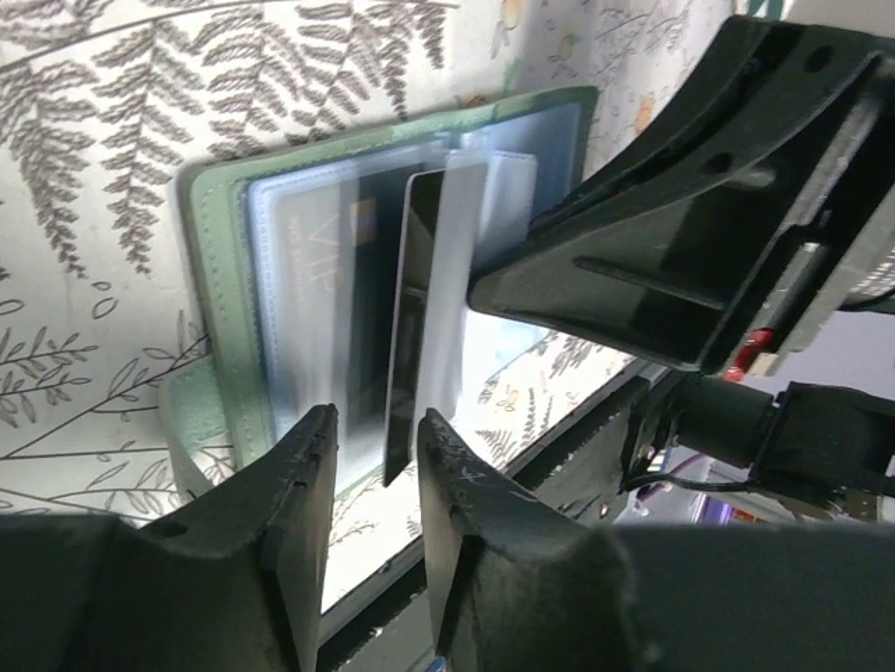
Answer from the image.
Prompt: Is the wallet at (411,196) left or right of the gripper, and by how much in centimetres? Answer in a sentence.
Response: The sideways correction needed to align the end effector with the wallet is 0.9 cm to the right.

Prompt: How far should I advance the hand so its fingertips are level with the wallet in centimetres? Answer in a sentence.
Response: The forward offset of the wallet from the gripper's fingertips along the gripper's axis is 4.7 cm.

